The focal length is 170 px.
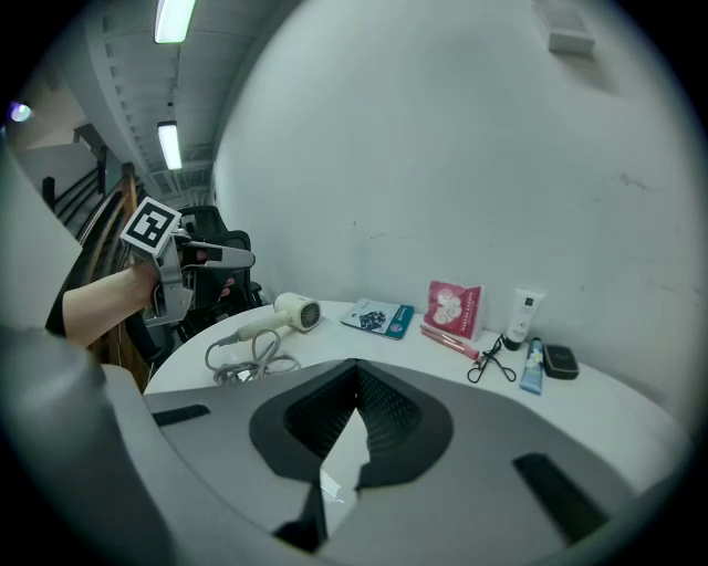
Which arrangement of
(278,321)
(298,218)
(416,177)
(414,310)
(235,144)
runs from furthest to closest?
(235,144)
(298,218)
(414,310)
(278,321)
(416,177)

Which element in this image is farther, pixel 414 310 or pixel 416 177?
pixel 414 310

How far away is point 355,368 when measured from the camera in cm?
9.6

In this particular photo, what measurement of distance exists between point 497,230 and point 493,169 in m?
0.100

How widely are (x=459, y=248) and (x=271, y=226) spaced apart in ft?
2.705

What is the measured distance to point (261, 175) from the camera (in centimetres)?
71.4

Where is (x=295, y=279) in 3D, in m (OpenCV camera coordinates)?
(-0.276, -0.009, 0.752)

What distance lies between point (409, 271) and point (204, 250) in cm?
37.6

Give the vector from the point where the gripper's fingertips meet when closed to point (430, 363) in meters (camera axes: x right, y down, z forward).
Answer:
(0.130, 0.081, 0.137)

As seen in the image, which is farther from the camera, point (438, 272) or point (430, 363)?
point (438, 272)

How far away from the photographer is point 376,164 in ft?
1.067

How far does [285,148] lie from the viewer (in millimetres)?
517

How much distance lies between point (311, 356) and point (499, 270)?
14.70 inches

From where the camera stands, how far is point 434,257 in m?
0.317

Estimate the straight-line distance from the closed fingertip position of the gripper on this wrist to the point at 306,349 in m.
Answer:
0.235

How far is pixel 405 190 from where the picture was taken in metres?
0.309

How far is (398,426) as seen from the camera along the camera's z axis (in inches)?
2.48

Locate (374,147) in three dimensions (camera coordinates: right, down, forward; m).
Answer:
(0.042, -0.296, 0.311)

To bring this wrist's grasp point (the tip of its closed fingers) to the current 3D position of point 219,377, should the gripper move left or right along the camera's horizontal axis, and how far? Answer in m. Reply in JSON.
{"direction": "left", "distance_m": 0.216}

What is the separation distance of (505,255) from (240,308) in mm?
1069

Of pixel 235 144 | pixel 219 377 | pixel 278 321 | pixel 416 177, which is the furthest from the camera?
pixel 235 144

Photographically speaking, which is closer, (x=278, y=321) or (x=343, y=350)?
(x=343, y=350)

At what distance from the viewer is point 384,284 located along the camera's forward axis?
1.396 ft

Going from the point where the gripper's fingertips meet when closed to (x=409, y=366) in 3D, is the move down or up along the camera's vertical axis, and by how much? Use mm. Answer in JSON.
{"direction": "down", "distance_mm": 85}

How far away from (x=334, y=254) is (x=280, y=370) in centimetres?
36.3

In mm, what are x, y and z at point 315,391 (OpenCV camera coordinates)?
(-19, 53, 70)

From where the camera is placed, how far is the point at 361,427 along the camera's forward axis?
167 mm
